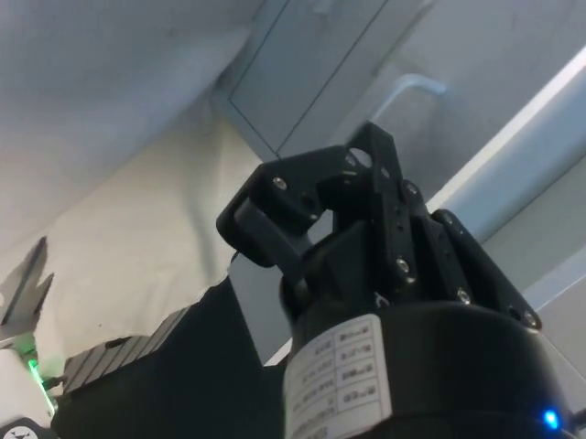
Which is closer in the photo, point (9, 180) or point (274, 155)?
point (9, 180)

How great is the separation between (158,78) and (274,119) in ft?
0.356

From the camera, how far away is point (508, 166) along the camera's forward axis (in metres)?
0.394

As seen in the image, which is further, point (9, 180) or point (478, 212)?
point (9, 180)

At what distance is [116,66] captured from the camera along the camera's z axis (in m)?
0.440

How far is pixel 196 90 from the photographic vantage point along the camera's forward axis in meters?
0.500

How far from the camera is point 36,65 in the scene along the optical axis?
15.40 inches

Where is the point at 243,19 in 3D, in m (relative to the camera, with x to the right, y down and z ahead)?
(-0.046, -0.186, 0.495)

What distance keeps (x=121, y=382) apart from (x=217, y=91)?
0.750m

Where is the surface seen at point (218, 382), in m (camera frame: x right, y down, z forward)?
(-0.163, 0.329, 1.196)

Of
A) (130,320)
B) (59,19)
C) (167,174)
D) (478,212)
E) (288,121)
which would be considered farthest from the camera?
(130,320)

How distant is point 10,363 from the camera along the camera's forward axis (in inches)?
25.99

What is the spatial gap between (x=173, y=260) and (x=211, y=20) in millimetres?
434

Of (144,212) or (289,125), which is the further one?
(144,212)

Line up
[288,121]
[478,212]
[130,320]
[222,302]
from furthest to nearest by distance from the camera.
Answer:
[222,302]
[130,320]
[288,121]
[478,212]

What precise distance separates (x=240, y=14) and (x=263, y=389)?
3.036ft

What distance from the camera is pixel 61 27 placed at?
38.1 cm

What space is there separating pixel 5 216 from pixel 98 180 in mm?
82

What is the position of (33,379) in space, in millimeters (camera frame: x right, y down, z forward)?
(-319, 183, 686)

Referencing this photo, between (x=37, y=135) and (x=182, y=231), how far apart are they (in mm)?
337

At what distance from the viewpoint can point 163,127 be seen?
505mm

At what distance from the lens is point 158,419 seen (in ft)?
3.606

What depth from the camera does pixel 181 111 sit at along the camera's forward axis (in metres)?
0.504
